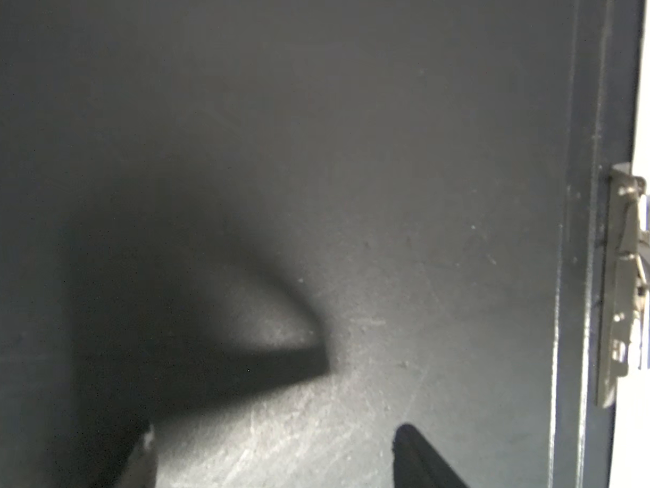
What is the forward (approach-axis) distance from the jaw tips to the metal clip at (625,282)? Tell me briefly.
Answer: 2.6 inches or so.
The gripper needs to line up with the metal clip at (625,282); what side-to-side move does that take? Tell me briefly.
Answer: Estimate: 6.0 inches right.
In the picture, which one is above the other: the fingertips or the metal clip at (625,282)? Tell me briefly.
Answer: The metal clip at (625,282) appears above the fingertips in the picture.
